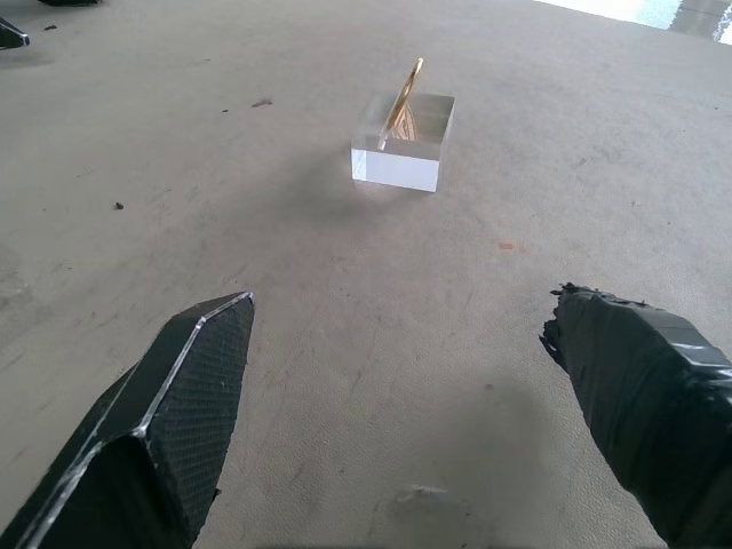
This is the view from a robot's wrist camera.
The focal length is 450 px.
Operator: Compare the depth of the point at column 427, row 273 and the point at column 570, row 145; which is closer to the camera?
Robot: the point at column 427, row 273
Operator: Compare the depth of the point at column 460, row 263 and the point at column 670, row 426; which is closer to the camera?
Robot: the point at column 670, row 426
Operator: Compare the depth of the point at column 104, row 278 and the point at column 602, row 508; which is closer to the camera?
Robot: the point at column 602, row 508
Operator: Distance between the point at column 670, row 426 and the point at column 104, row 278 please
Robot: 14.1 cm
Operator: Can you tell how far the point at column 501, row 381 is from the camera?
Robot: 10.7 cm
